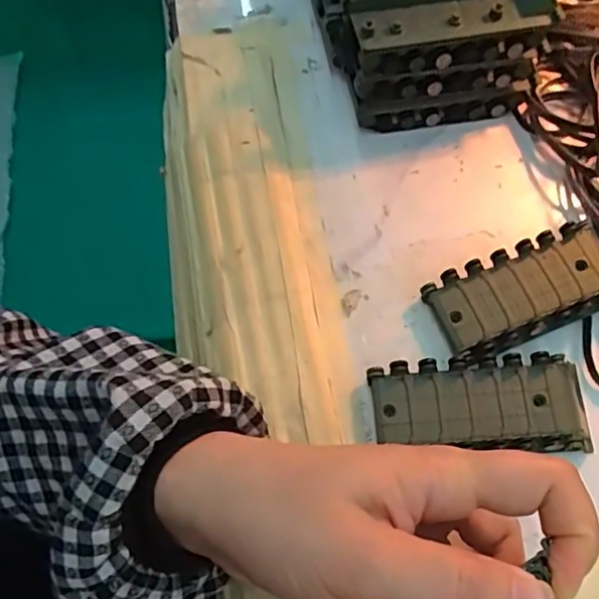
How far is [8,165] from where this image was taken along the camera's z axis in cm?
63.1

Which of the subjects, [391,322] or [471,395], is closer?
[471,395]

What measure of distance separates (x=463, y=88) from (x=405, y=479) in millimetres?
226

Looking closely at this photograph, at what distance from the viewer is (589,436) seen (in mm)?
245

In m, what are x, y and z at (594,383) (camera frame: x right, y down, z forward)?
(0.138, 0.039, 0.260)

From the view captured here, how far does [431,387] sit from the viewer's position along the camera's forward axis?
0.830 feet

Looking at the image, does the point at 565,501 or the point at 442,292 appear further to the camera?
the point at 442,292

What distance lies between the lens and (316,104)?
35.3 centimetres

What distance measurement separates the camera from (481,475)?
0.581 feet

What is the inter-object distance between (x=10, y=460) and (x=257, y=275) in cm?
12.7

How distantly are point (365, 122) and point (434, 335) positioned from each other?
0.125 m

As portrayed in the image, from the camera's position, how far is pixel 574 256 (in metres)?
0.275

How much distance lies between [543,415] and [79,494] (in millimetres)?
182

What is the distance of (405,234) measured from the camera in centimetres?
30.7

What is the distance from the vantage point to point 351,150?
1.101ft

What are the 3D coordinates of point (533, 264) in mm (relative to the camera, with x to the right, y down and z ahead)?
(111, -16, 276)

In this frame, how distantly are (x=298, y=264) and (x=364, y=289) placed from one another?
0.034m

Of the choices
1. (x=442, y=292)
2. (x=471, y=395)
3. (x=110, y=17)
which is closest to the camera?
(x=471, y=395)

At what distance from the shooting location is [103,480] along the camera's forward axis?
0.185m

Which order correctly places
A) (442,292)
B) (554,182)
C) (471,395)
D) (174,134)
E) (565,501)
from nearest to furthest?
(565,501) → (471,395) → (442,292) → (554,182) → (174,134)

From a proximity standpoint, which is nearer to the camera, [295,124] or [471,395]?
[471,395]

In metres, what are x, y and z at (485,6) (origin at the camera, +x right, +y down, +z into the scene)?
(0.095, -0.143, 0.316)

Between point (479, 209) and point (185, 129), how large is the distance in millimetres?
161
